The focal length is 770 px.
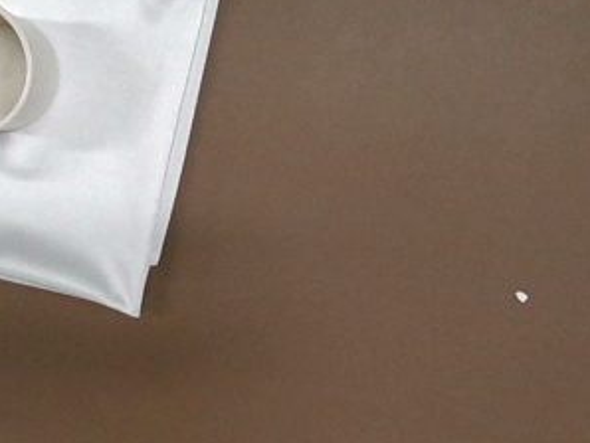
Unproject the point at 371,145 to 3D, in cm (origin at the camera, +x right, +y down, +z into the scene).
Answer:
(5.9, -5.9, 60.9)

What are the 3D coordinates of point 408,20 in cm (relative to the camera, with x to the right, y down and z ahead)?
(8.6, -15.3, 59.9)

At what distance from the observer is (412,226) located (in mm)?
618

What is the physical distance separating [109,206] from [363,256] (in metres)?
0.206

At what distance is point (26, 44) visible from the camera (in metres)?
0.526

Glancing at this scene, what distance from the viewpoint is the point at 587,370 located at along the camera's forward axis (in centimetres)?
63.6

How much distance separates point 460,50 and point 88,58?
0.939 ft

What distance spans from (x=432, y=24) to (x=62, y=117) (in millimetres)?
295

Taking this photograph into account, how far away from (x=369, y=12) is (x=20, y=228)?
0.320 m

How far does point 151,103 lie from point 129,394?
0.239m

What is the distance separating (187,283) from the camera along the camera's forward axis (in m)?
0.617

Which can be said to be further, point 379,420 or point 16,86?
point 379,420

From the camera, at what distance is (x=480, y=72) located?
23.82 inches

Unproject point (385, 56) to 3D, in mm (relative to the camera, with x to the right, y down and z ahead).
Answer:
(68, -126, 601)

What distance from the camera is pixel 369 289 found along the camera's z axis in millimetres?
623

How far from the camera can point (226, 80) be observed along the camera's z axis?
1.968 ft

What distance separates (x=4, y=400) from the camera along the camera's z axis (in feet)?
2.047

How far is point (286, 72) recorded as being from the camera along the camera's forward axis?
601mm

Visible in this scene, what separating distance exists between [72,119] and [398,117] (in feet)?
0.836
